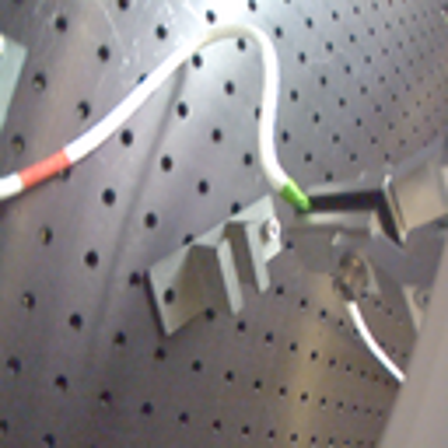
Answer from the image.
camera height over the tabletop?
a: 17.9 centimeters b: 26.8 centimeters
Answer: a
